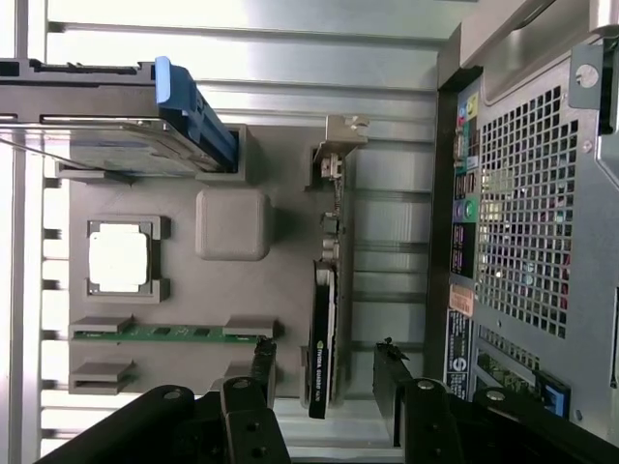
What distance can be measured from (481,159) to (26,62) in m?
0.238

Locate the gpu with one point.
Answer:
(325,338)

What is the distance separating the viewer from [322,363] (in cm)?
22.1

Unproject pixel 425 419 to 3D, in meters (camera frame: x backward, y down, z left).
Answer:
(-0.086, 0.041, -0.026)

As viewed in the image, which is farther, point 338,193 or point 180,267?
point 180,267

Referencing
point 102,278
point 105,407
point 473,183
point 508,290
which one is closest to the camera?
point 508,290

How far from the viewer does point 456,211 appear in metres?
0.275

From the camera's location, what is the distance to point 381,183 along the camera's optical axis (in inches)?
11.76

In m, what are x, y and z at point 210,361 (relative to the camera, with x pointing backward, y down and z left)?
(-0.295, 0.097, 0.076)

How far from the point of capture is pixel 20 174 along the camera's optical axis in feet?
0.961

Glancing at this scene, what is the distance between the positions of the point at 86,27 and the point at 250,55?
12.9 cm

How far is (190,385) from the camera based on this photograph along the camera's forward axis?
29.6 centimetres

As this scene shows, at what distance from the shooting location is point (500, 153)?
221 millimetres

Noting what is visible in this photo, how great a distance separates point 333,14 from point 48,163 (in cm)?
25.0

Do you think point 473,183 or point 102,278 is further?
point 102,278

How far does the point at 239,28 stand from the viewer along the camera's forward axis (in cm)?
29.3

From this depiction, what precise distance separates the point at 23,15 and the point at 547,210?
0.385m

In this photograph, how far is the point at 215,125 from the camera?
0.200m
